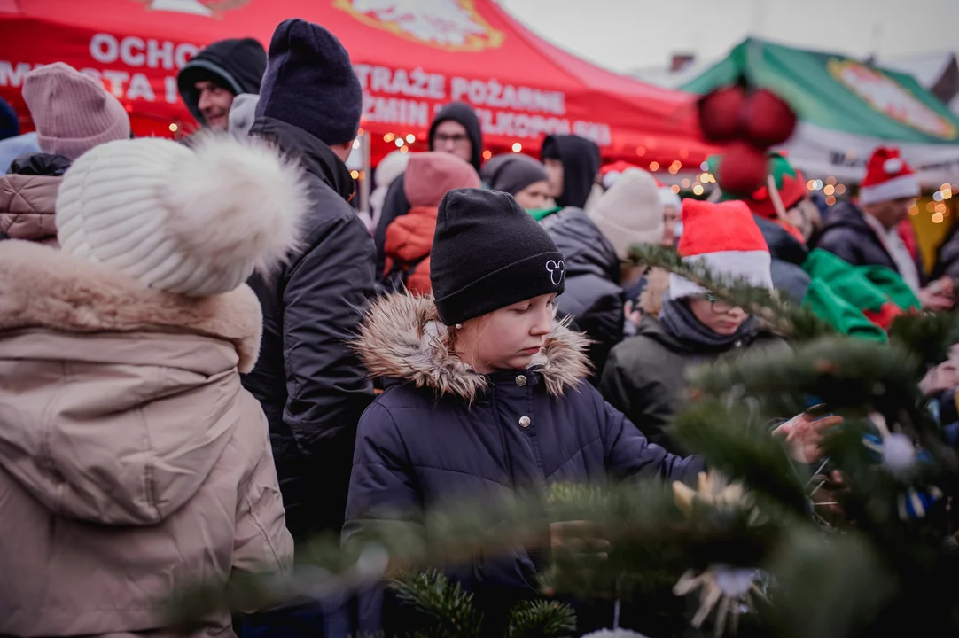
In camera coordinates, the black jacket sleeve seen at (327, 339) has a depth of 209 centimetres.
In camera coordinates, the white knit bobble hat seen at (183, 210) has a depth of 162 centimetres.
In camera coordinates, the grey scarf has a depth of 248 centimetres.
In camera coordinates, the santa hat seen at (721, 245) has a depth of 239 centimetres.
